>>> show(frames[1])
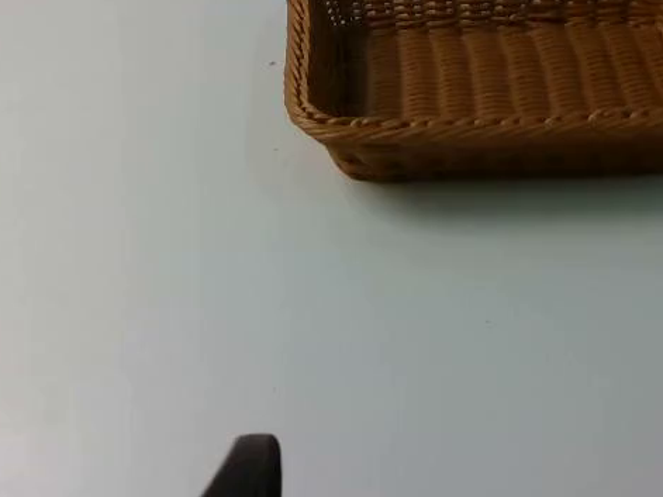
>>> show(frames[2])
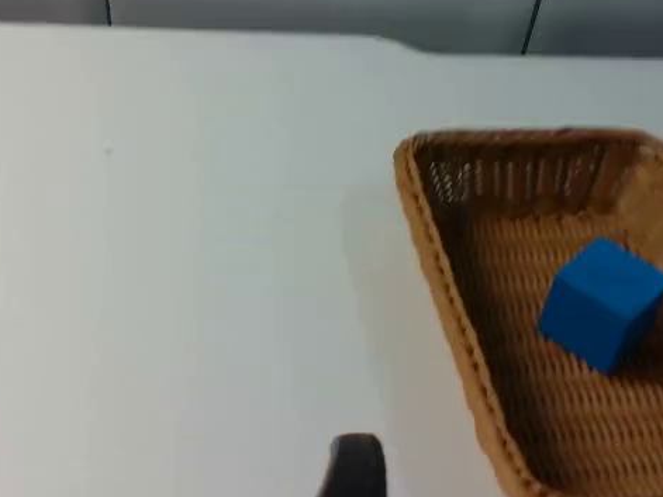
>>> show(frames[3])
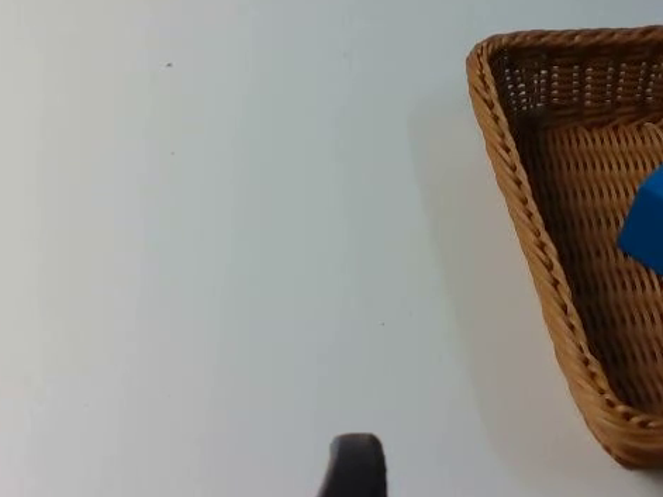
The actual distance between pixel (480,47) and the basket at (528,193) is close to 12.8 cm.
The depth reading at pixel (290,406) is 45.5 cm.
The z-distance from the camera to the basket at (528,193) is 47.4 cm.
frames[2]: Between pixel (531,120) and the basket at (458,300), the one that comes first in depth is the basket at (458,300).
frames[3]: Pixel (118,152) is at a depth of 57.6 cm.
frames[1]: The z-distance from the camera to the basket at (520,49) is 64.3 cm.
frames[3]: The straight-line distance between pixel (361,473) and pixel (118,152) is 50.8 cm.
